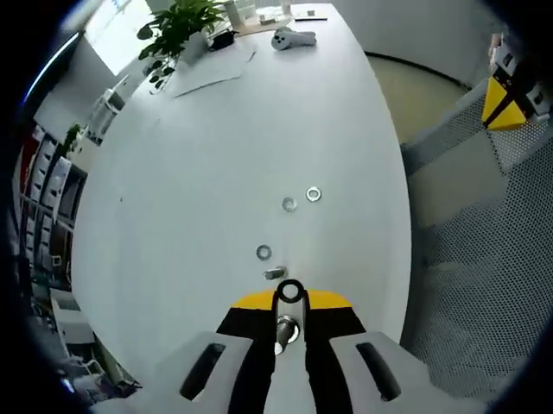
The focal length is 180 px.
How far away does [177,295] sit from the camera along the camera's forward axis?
0.224 meters

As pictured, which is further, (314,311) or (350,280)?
(350,280)

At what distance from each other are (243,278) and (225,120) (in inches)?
11.14

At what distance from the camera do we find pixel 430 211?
212mm

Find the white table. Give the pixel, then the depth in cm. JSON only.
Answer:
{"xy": [216, 147], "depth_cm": 29.1}

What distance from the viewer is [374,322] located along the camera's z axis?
17.3 cm

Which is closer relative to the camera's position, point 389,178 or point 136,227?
point 389,178

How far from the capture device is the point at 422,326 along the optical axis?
152 mm

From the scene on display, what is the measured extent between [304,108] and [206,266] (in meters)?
0.300

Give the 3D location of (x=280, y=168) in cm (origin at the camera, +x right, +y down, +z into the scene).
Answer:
(-1.0, -5.8, 25.4)

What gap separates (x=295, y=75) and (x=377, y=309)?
45.0cm

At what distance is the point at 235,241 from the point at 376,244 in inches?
7.08

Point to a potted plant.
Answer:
(177,30)

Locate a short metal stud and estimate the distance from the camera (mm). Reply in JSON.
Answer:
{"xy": [275, 273], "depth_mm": 172}

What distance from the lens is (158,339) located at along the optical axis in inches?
8.04

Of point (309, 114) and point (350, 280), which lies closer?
point (350, 280)

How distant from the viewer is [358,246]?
0.205 metres

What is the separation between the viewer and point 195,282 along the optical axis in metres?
0.226

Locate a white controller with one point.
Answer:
(292, 38)

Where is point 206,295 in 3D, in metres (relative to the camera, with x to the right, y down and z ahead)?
(-0.112, 0.120, 0.218)

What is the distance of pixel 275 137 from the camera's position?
27.3cm
